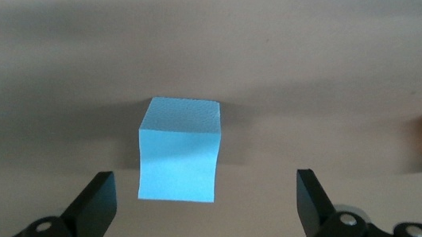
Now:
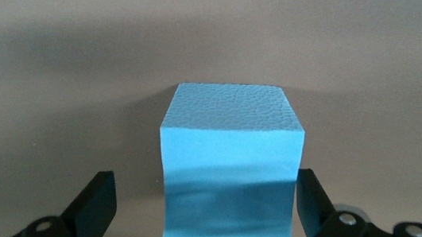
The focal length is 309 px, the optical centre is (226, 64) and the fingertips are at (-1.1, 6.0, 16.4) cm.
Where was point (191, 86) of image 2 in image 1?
[160, 100]
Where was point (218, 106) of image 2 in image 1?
[175, 115]
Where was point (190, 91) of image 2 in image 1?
[159, 104]
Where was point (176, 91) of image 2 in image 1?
[150, 103]
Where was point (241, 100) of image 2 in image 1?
[190, 111]
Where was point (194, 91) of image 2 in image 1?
[161, 104]
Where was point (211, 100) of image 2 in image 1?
[171, 111]
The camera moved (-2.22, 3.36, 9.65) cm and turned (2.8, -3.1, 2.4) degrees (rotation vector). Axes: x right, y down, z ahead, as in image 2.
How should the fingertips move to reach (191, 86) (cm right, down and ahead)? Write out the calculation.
Match in image 1: (160, 100)
Lens distortion: small
With the camera's turn undone = (160, 100) rotated by (-2.8, 3.1, -2.4) degrees = (179, 117)
Shift in y = 117 - 86 = 31 px
Pixels from centre = 117 - 64 = 53 px
Depth = (focal length * move down - pixels from centre * move ahead) / shift = (309 * 3.36 - 53 * 9.65) / 31 = (1038.24 - 511.45) / 31 = 526.79 / 31 = 17.0 cm
Right of the camera = (x - centre x) * depth / focal length = (191 - 226) * 17.0 / 309 = -1.9 cm
Down from the camera = (y - centre y) * depth / focal length = (86 - 64) * 17.0 / 309 = 1.2 cm
Offset = (right, down, depth) - fingertips = (-1.9, 1.2, 17.0) - (-1.1, 6.0, 16.4) = (-0.8, -4.8, 0.6) cm
Would closing now pinch that exact spot? no
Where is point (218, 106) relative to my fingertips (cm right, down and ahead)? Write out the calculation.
Match in image 1: (175, 115)
Lens distortion: small
With the camera's turn undone = (175, 115) rotated by (-2.8, 3.1, -2.4) degrees = (194, 132)
Shift in y = 132 - 106 = 26 px
Pixels from centre = 132 - 64 = 68 px
Depth = (focal length * move down - pixels from centre * move ahead) / shift = (309 * 3.36 - 68 * 9.65) / 26 = (1038.24 - 656.2) / 26 = 382.04 / 26 = 14.7 cm
Right of the camera = (x - centre x) * depth / focal length = (218 - 226) * 14.7 / 309 = -0.4 cm
Down from the camera = (y - centre y) * depth / focal length = (106 - 64) * 14.7 / 309 = 2.0 cm
Offset = (right, down, depth) - fingertips = (-0.4, 2.0, 14.7) - (-1.1, 6.0, 16.4) = (0.7, -4.0, -1.7) cm
Would closing now pinch that exact spot? no
